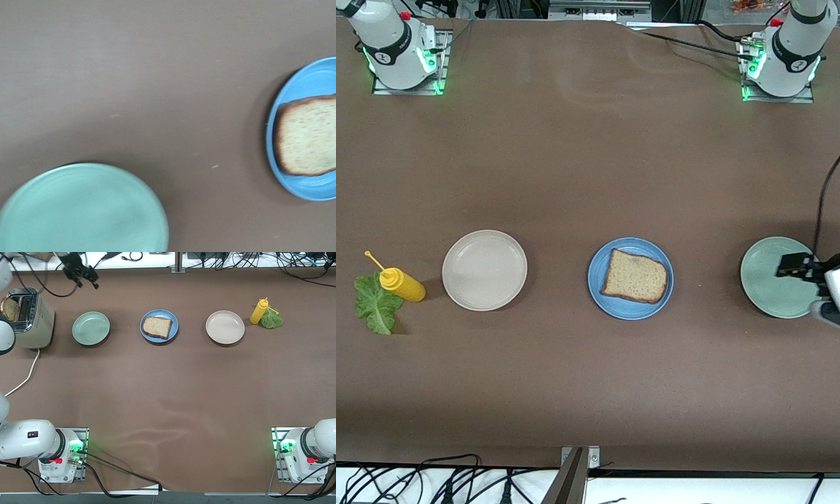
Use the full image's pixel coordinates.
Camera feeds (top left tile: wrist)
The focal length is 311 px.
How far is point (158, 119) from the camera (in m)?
0.394
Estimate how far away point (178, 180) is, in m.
0.416
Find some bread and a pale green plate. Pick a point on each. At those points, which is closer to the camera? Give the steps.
Bread: at (321, 134), depth ≈ 43.2 cm
Pale green plate: at (78, 239), depth ≈ 39.1 cm
Comparison: 39.1 < 43.2
Closer to the camera: pale green plate
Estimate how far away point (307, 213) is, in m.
0.478
